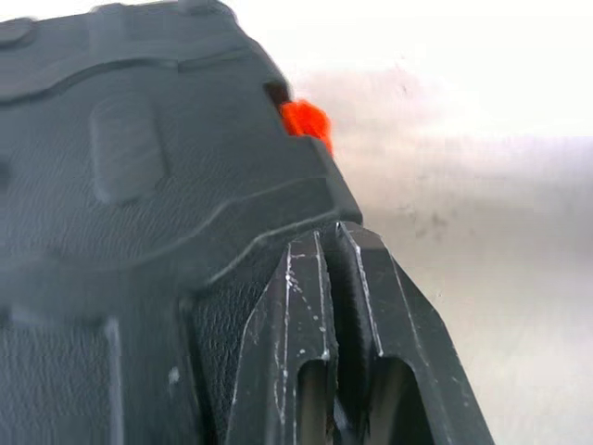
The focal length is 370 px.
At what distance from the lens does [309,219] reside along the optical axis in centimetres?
10.1

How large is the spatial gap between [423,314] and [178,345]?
5.2 centimetres

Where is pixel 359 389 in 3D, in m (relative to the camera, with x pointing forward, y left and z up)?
(0.062, -0.010, -0.028)

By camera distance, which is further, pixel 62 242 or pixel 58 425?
pixel 62 242

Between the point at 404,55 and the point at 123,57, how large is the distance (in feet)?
0.585

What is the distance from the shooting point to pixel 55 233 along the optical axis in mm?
99

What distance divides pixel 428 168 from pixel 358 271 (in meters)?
0.127

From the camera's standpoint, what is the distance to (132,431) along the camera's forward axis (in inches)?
2.80

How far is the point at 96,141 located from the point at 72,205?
2.7 cm

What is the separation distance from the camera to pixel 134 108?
130 mm

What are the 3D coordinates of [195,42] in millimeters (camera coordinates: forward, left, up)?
(153, 43, 77)

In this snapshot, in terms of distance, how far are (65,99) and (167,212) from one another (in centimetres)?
7.2

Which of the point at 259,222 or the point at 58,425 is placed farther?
the point at 259,222

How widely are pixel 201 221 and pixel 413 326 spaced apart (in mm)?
64

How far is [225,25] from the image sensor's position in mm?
162

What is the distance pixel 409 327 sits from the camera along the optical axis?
0.200ft

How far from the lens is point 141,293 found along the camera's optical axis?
0.279 ft

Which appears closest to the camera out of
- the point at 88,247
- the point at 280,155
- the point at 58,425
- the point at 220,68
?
the point at 58,425

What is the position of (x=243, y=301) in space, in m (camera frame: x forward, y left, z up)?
(0.087, 0.013, -0.018)

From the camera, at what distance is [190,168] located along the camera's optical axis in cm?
11.5

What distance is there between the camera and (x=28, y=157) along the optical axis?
0.383 ft

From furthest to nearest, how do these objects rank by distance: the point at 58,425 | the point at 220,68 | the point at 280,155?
the point at 220,68 → the point at 280,155 → the point at 58,425
